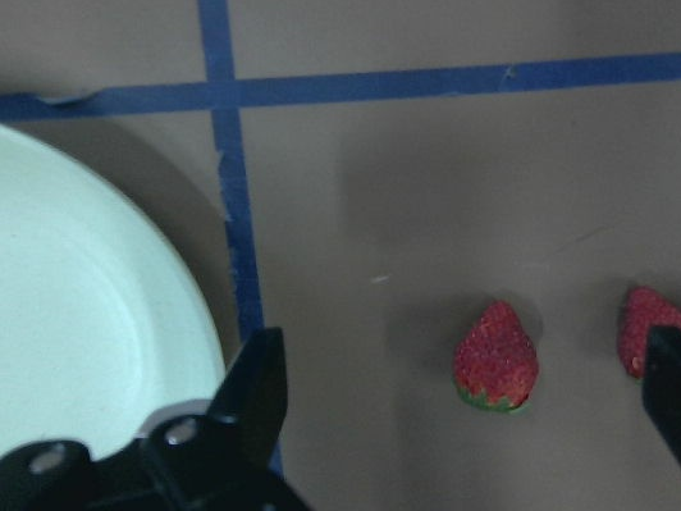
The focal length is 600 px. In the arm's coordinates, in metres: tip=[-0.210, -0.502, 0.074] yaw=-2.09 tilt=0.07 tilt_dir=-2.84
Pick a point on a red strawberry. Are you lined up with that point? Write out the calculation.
Red strawberry: at (496, 360)
Spot straight below the gripper: (445, 259)
Offset right in the image ≈ 0.016 m
Offset up in the image ≈ -0.030 m
Image right, in the arm's axes = (cos(yaw), sin(yaw)) = (cos(-2.09), sin(-2.09)) = (-0.496, -0.868)
Image up, in the arm's axes = (-sin(yaw), cos(yaw)) = (0.868, -0.496)
Move = offset right × image right + offset up × image up = 0.016 × (-0.496, -0.868) + (-0.030) × (0.868, -0.496) = (-0.034, 0.001) m
New position = tip + move = (-0.210, -0.502) + (-0.034, 0.001) = (-0.244, -0.501) m
Distance to move = √((-0.034)² + 0.001²) = 0.034 m
Lined up (within 0.02 m)? 0.034 ≥ 0.02, so no
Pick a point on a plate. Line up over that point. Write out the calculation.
Plate: at (109, 341)
Spot straight below the gripper: (445, 259)
Offset right in the image ≈ -0.125 m
Offset up in the image ≈ -0.027 m
Image right, in the arm's axes = (cos(yaw), sin(yaw)) = (cos(-2.09), sin(-2.09)) = (-0.496, -0.868)
Image up, in the arm's axes = (-sin(yaw), cos(yaw)) = (0.868, -0.496)
Move = offset right × image right + offset up × image up = -0.125 × (-0.496, -0.868) + (-0.027) × (0.868, -0.496) = (0.039, 0.122) m
New position = tip + move = (-0.210, -0.502) + (0.039, 0.122) = (-0.171, -0.380) m
Distance to move = √(0.039² + 0.122²) = 0.128 m
Lined up before moving (within 0.02 m)? 0.128 ≥ 0.02, so no
